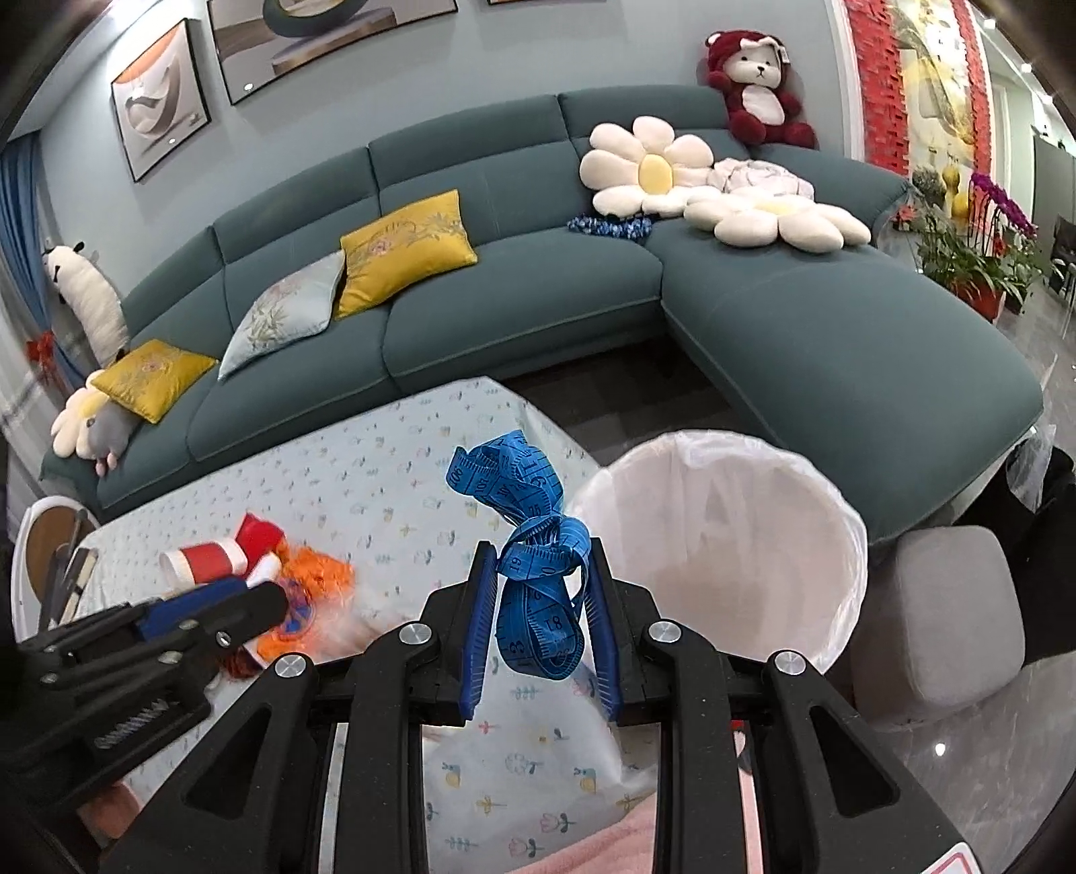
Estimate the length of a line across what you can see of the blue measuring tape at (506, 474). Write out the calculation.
True size ≈ 2.6 cm
Edges: (497, 567), (589, 538)
Size in pixels = √((589 - 497)² + (567 - 538)²) = 96 px
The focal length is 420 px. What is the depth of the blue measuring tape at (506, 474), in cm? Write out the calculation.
Distance = focal length × true size / size in pixels = 420 × 2.6 / 96 = 11.4 cm
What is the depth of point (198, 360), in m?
1.173
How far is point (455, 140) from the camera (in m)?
1.138
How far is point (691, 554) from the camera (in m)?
0.458
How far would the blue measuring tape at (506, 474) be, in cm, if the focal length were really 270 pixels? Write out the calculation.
Distance = focal length × true size / size in pixels = 270 × 2.6 / 96 = 7.3 cm
